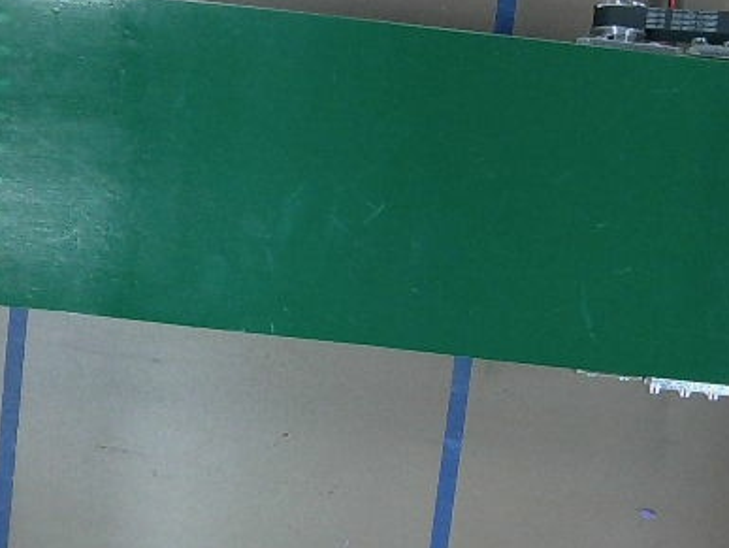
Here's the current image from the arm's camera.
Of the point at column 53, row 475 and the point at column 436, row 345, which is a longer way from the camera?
point at column 53, row 475

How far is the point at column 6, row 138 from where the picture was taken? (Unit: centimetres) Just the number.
40.7

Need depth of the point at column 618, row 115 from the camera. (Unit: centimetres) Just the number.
39.1

